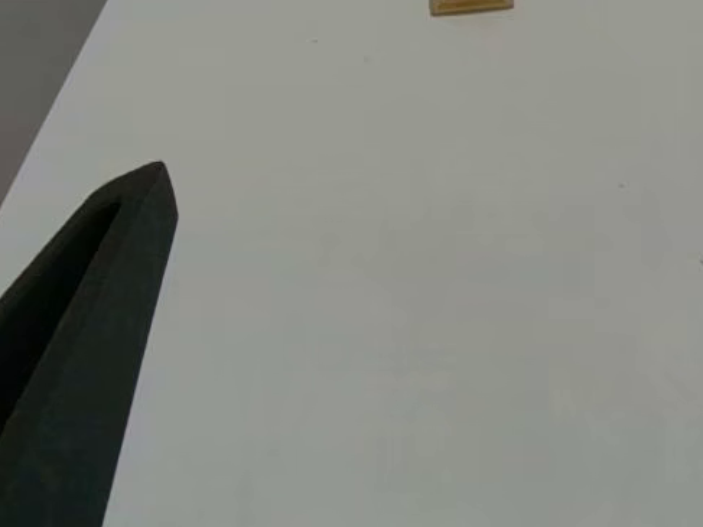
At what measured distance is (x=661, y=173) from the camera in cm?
40.6

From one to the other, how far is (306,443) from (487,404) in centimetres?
6.7

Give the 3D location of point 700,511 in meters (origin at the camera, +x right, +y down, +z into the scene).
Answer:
(0.114, 0.082, 0.296)

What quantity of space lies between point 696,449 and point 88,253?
26.3cm

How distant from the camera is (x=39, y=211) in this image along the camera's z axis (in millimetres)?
463

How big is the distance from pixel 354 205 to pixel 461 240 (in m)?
0.055

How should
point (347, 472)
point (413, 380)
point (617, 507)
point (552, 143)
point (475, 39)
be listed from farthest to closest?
point (475, 39), point (552, 143), point (413, 380), point (347, 472), point (617, 507)

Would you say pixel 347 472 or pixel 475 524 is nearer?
pixel 475 524

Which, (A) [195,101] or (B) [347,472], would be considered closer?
(B) [347,472]

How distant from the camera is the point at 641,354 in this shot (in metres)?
0.342

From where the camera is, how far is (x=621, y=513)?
0.301m

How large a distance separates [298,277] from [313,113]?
114mm

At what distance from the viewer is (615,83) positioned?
0.457m

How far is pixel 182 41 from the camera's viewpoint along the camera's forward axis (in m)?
0.548

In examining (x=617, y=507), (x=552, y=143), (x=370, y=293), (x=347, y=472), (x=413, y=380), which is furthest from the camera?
(x=552, y=143)

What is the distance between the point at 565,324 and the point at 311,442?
10.7cm

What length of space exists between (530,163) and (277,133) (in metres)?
0.130

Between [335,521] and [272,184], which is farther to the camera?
[272,184]

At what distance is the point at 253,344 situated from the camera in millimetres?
381

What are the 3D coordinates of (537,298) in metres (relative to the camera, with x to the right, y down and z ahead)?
(0.075, 0.014, 0.370)

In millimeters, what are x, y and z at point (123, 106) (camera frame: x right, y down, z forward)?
(-119, -84, 512)

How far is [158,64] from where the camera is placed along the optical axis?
53.5 cm

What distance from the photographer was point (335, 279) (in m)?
0.397
